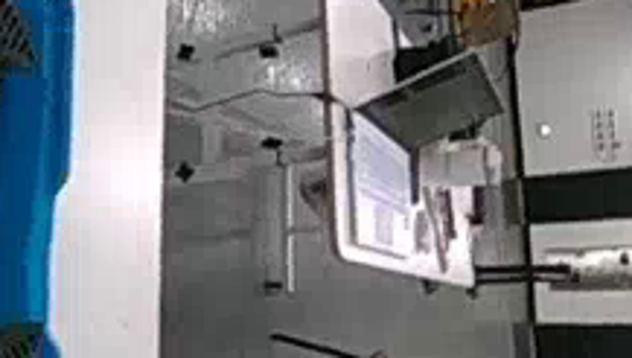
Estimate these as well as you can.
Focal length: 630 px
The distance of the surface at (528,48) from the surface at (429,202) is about 22ft.
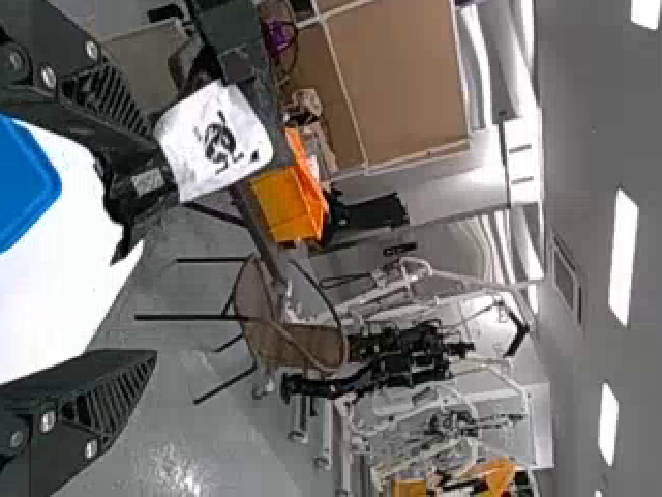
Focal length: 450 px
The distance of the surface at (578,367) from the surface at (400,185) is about 9ft.
